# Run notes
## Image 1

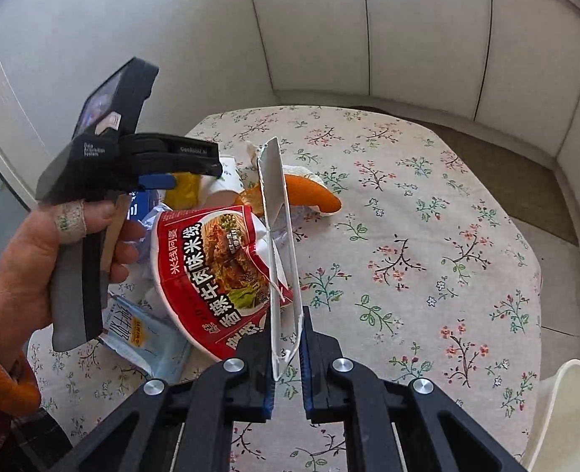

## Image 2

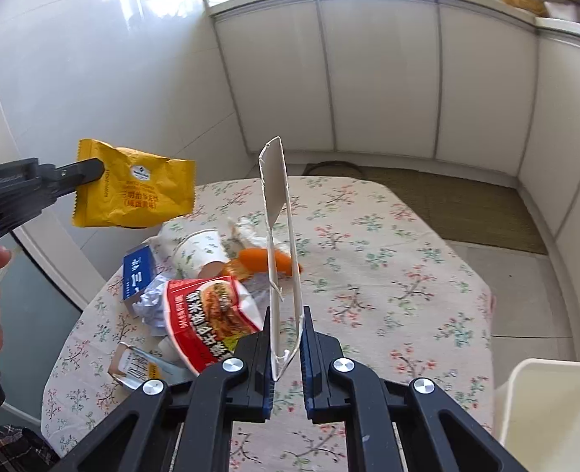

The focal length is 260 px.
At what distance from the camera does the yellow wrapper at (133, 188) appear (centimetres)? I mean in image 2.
about 19.1 cm
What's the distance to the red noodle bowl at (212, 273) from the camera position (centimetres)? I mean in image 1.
about 17.6 cm
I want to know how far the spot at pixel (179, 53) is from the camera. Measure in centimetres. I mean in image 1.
about 50.7 cm
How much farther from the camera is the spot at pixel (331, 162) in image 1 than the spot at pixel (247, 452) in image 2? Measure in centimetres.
12.3 cm
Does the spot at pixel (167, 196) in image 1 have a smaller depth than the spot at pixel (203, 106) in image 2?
yep
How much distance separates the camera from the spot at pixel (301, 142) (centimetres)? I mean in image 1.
about 35.5 cm
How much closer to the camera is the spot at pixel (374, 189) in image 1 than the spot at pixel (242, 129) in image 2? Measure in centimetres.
77.1 cm
